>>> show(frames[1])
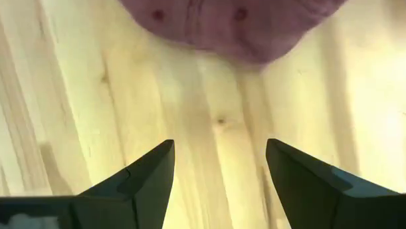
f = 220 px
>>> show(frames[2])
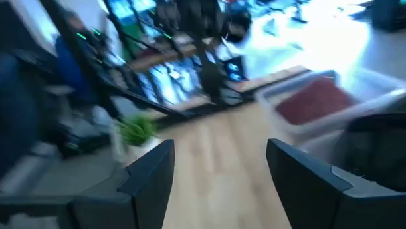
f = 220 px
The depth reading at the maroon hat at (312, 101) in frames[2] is 42.1 centimetres.
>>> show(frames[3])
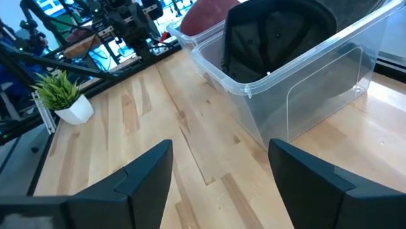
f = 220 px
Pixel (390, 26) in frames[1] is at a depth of 19.3 centimetres.
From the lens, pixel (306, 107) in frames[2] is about 42.2 centimetres away.
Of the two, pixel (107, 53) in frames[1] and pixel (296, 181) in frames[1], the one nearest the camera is pixel (296, 181) in frames[1].
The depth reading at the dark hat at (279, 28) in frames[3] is 37.8 centimetres.
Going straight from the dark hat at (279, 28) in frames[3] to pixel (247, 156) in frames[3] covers 23.0 centimetres.
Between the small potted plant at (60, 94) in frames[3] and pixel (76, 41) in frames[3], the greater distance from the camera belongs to pixel (76, 41) in frames[3].
